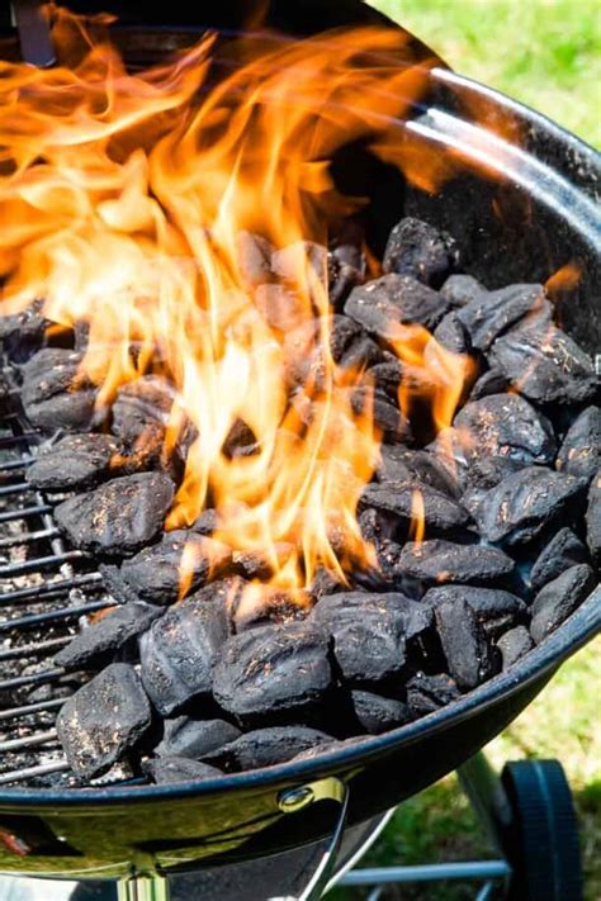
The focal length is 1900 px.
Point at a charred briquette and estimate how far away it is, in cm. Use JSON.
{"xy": [266, 747], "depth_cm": 83.7}
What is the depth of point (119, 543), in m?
0.948
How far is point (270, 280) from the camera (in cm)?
111.4
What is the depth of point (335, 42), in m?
1.132
